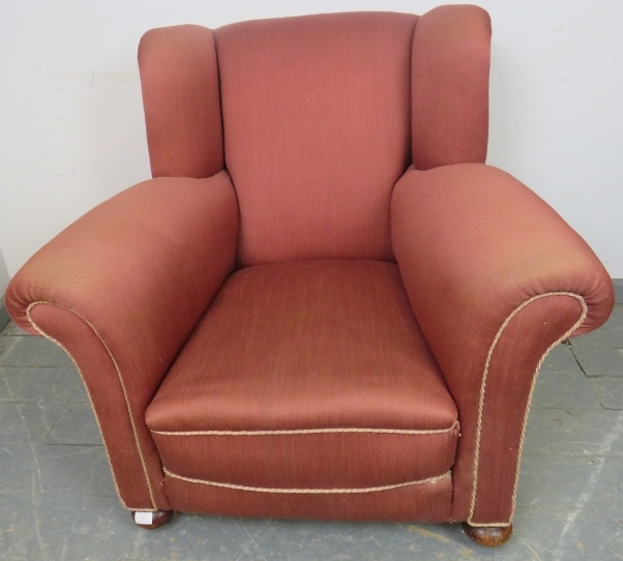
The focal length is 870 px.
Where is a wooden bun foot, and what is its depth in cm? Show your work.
Pixel: (487, 534)
Edge pixels: (464, 531), (509, 536)
Size in pixels = √((509 − 464)² + (536 − 531)²) = 45 px
Physical size ≈ 8.5 cm
Distance = focal length × physical size ÷ size in pixels = 870 × 8.5 ÷ 45 = 164.3 cm
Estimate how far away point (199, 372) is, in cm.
156.1
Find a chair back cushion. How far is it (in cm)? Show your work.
Pixel: (316, 130)
Edge pixels: (307, 257), (324, 15)
Size in pixels = √((324 − 307)² + (257 − 15)²) = 243 px
Physical size ≈ 53.2 cm
Distance = focal length × physical size ÷ size in pixels = 870 × 53.2 ÷ 243 = 190.5 cm
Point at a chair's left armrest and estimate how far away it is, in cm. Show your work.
Pixel: (491, 309)
Edge pixels: (478, 164), (506, 524)
Size in pixels = √((506 − 478)² + (524 − 164)²) = 361 px
Physical size ≈ 60.6 cm
Distance = focal length × physical size ÷ size in pixels = 870 × 60.6 ÷ 361 = 146.0 cm
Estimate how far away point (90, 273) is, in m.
1.48
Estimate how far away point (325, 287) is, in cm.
179.1
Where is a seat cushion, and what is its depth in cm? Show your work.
Pixel: (307, 385)
Edge pixels: (155, 397), (441, 379)
Size in pixels = √((441 − 155)² + (397 − 379)²) = 287 px
Physical size ≈ 50.2 cm
Distance = focal length × physical size ÷ size in pixels = 870 × 50.2 ÷ 287 = 152.2 cm
